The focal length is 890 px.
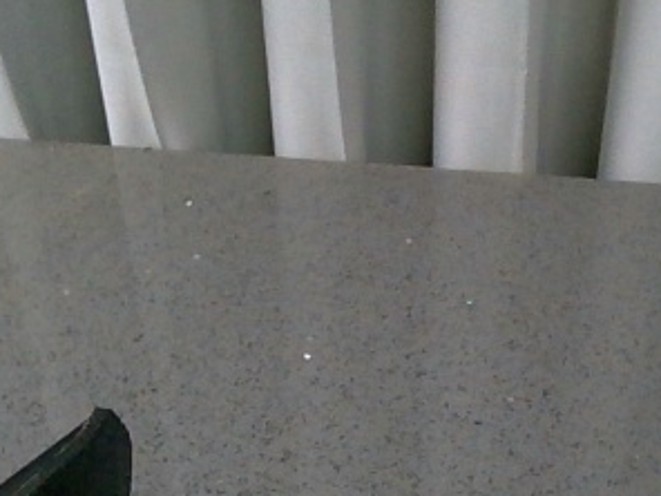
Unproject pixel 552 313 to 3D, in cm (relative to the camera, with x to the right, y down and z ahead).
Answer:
(13.4, 4.0, 53.0)

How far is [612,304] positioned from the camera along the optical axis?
1.761 feet

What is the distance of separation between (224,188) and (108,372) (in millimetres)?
226

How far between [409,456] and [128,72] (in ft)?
1.347

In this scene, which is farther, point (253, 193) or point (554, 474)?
point (253, 193)

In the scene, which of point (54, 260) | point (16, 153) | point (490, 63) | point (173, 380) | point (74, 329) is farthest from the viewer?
point (16, 153)

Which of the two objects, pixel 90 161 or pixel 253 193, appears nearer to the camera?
pixel 253 193

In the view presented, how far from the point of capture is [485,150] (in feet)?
2.284

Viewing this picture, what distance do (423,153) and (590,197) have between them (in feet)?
0.482

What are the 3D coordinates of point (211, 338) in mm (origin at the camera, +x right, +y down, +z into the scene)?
(-68, 52, 523)

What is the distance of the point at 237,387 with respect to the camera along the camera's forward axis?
483 mm

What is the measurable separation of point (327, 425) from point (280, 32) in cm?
33.5

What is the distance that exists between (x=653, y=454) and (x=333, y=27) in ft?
1.237

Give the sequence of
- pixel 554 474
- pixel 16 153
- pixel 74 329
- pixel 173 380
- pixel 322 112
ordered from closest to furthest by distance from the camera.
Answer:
pixel 554 474, pixel 173 380, pixel 74 329, pixel 322 112, pixel 16 153

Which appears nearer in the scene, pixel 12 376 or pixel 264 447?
pixel 264 447

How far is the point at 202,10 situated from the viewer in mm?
700

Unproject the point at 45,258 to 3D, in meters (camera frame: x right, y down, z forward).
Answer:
(-0.188, 0.007, 0.609)

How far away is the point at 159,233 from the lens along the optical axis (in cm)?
63.1

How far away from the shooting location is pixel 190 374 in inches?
19.46

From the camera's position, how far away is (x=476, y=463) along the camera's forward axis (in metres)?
0.424

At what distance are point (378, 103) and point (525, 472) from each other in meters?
0.372

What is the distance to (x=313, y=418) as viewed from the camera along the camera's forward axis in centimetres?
45.8

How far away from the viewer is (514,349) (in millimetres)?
500
